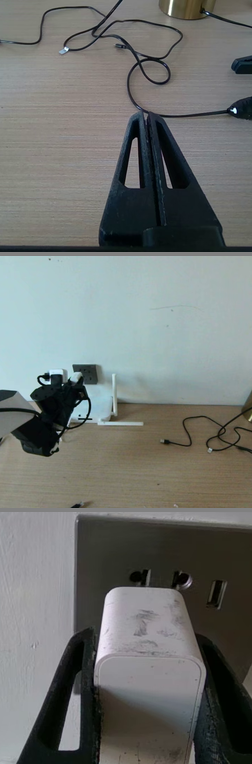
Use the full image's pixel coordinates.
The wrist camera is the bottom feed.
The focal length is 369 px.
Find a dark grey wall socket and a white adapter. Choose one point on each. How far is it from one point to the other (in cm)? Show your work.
Dark grey wall socket: at (244, 596), depth ≈ 15.9 cm
White adapter: at (149, 687), depth ≈ 9.9 cm
Offset in the image plane ≈ 5.8 cm
Depth offset = 15.9 − 9.9 = 6.0 cm
Distance = √(offset in the image plane² + depth offset²) = √(5.8² + 6.0²) = 8.3 cm
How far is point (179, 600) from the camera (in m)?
0.12
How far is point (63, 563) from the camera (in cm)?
16.0
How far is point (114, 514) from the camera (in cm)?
14.8
